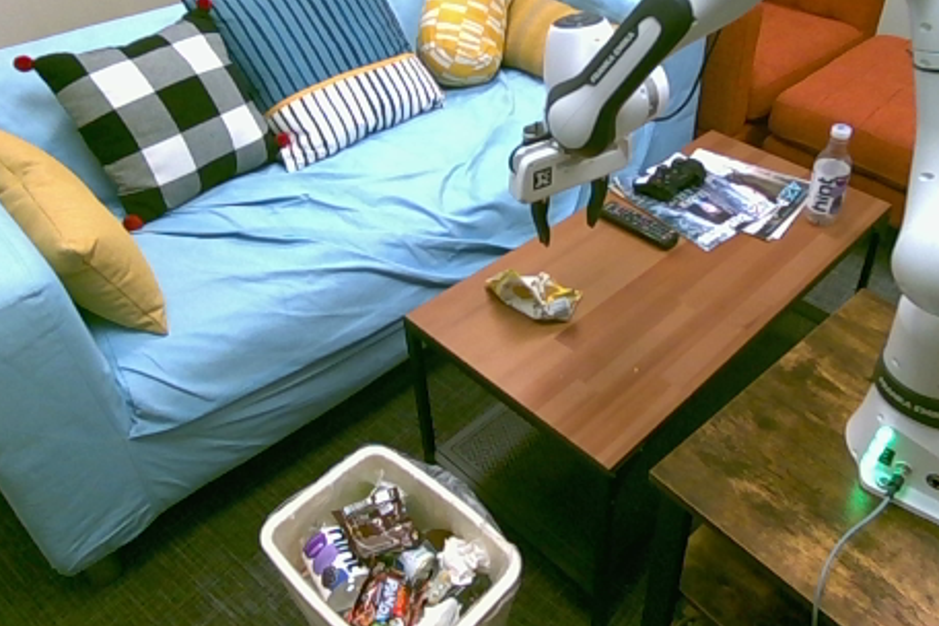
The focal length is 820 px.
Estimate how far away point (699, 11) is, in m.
0.859
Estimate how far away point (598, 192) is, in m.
1.243
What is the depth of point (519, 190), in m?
1.138
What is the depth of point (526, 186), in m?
1.137
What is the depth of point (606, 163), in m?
1.210
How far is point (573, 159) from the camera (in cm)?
116.9
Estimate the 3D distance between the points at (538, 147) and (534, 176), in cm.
4.0
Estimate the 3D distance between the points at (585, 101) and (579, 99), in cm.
0.9
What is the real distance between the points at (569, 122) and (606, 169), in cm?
25.4
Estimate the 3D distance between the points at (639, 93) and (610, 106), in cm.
8.3
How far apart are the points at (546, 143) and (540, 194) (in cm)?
7.5
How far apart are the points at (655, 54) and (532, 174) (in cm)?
30.8
